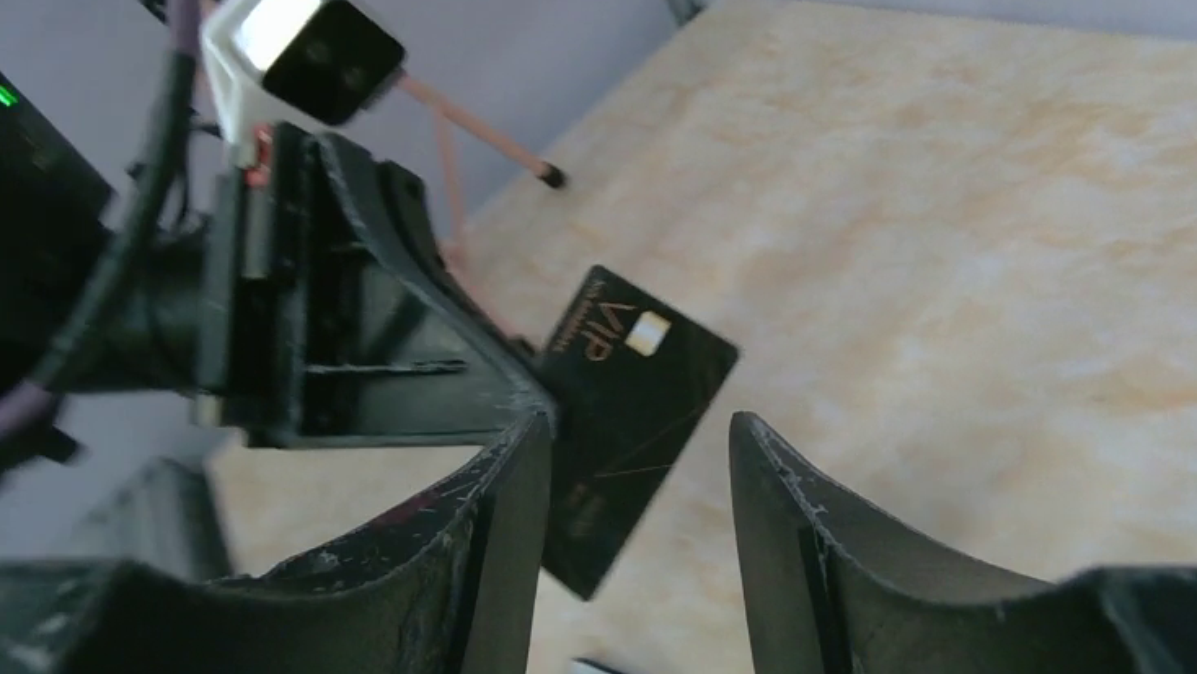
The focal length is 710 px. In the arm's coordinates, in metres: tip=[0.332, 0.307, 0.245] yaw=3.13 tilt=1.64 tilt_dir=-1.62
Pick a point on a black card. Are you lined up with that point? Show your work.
Black card: at (628, 407)
Spot straight below the gripper: below the picture
Error right in the picture ≈ -0.020 m
Error up in the picture ≈ 0.037 m
Picture right, in the arm's axes = (cos(yaw), sin(yaw)) = (cos(3.13), sin(3.13)) = (-1.000, 0.012)
Picture up, in the arm's axes = (-sin(yaw), cos(yaw)) = (-0.012, -1.000)
Move = error right × picture right + error up × picture up = -0.020 × (-1.000, 0.012) + 0.037 × (-0.012, -1.000) = (0.020, -0.037) m
New position = tip + move = (0.332, 0.307) + (0.020, -0.037) = (0.352, 0.270) m
Length of the move = √(0.020² + (-0.037)²) = 0.042 m
Lined up (within 0.02 m)? 0.042 ≥ 0.02, so no
